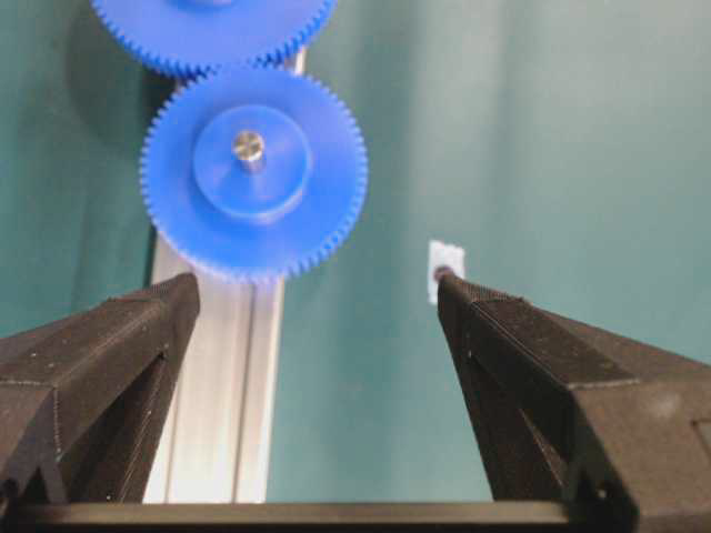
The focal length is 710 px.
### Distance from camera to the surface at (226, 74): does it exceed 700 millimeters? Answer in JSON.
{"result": false}

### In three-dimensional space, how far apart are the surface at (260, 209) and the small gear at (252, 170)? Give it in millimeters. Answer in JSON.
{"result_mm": 16}

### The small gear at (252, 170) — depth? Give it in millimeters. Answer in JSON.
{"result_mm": 291}

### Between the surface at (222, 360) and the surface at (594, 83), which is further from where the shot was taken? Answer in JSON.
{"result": "surface at (594, 83)"}

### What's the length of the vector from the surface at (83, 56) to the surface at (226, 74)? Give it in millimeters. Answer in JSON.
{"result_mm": 113}

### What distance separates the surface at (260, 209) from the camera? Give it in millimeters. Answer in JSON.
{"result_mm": 293}

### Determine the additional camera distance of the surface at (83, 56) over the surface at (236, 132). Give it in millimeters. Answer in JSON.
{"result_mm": 81}

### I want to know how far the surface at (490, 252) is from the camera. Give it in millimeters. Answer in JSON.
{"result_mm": 364}

